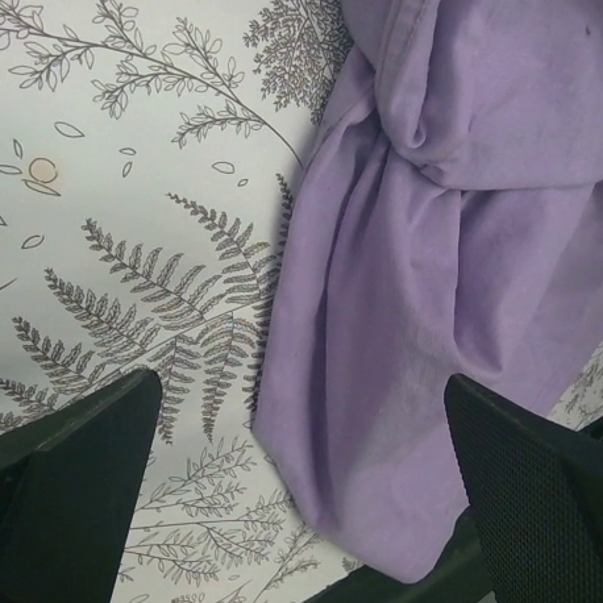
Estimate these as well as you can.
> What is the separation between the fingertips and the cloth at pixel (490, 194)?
Approx. 133 millimetres.
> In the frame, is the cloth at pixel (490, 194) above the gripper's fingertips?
Yes.
